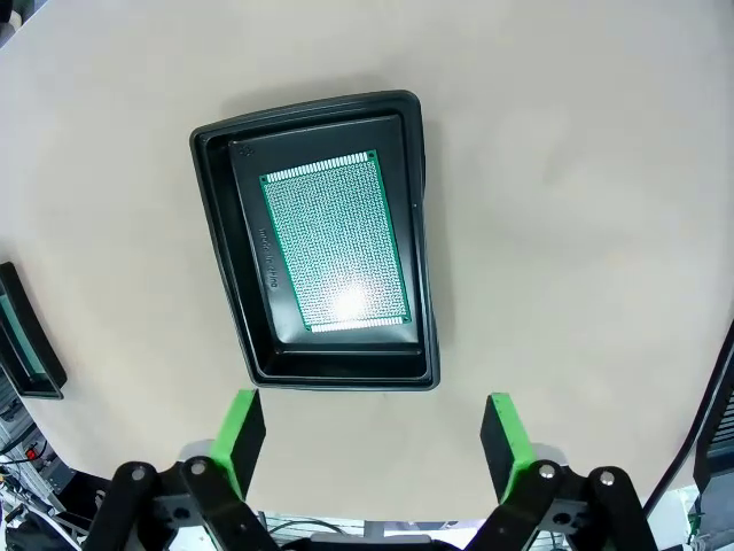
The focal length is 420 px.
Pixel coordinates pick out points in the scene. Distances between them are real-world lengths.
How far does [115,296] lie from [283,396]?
18.6cm

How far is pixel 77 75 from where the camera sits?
25.0cm

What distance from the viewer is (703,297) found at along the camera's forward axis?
0.775 ft

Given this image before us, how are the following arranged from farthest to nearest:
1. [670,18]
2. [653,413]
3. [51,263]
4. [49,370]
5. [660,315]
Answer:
[49,370] > [51,263] > [653,413] > [660,315] > [670,18]

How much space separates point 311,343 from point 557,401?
7.97 inches

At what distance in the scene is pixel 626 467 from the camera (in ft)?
1.041

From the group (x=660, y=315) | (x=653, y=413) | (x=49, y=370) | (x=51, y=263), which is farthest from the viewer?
(x=49, y=370)

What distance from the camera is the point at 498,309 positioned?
274mm

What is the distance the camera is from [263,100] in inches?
9.51

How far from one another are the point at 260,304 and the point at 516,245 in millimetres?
185

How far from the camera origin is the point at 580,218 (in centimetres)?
23.6

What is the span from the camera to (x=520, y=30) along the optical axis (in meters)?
0.195

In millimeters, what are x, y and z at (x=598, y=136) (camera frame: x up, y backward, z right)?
(92, -212, 141)

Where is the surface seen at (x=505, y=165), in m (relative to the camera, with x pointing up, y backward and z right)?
(0.074, -0.233, 0.084)

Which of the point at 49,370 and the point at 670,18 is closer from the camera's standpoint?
the point at 670,18

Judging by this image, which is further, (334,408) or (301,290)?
(334,408)

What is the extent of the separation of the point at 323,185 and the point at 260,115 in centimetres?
6.3

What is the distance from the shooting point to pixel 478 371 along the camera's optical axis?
29.8 cm

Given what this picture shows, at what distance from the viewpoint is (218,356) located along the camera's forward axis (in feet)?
1.117

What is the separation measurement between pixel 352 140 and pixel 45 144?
0.976 ft

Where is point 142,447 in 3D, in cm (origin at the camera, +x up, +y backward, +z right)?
(-20.2, -43.9, -28.3)

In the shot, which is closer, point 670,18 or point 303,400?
point 670,18

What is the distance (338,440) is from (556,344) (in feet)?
0.679
